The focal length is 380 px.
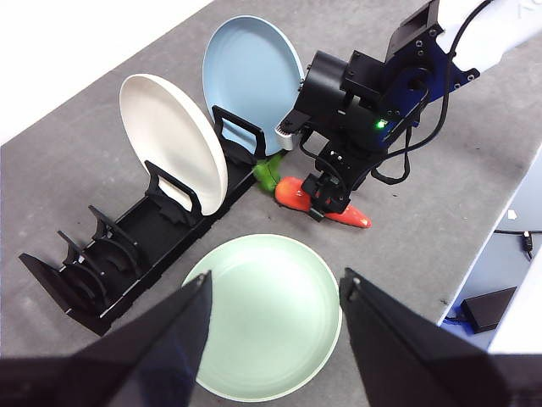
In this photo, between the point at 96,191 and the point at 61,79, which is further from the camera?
the point at 61,79

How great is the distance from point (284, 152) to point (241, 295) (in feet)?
0.788

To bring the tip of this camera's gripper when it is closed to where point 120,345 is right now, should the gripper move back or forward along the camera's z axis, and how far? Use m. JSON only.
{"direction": "back", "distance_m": 0.050}

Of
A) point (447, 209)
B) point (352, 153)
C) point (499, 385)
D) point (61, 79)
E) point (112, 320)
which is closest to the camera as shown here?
point (499, 385)

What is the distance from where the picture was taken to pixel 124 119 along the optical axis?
21.13 inches

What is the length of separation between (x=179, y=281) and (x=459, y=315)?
0.982 metres

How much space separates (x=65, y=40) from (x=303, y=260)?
0.633m

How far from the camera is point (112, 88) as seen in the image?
794 millimetres

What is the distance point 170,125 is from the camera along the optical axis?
50.8cm

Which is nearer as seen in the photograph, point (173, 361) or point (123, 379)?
point (123, 379)

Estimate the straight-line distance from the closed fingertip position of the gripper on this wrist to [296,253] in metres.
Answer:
0.367

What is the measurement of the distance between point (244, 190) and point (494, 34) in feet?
1.256

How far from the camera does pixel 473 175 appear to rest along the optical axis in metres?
0.560

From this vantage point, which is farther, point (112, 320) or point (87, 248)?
point (87, 248)

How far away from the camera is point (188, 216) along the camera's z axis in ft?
1.784

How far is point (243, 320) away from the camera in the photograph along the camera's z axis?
0.469m

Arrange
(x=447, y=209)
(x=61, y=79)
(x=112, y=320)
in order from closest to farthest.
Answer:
(x=112, y=320), (x=447, y=209), (x=61, y=79)

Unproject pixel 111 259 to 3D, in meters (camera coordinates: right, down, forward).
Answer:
(-0.224, 0.075, 0.520)

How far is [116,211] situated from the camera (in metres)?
0.602

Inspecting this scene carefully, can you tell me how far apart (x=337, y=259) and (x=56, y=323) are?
1.230 feet

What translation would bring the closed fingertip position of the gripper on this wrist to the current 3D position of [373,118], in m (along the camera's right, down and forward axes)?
(0.093, -0.110, 0.239)

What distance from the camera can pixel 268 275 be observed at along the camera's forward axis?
0.497 meters

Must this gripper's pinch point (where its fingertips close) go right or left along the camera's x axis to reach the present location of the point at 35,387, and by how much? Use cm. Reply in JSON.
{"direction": "left", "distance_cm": 3.3}

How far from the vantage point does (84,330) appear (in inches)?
19.33

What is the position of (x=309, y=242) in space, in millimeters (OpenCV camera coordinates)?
(44, 53, 527)

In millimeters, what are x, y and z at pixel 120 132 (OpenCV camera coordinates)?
(-288, -131, 709)

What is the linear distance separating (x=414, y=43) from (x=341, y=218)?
26.0 cm
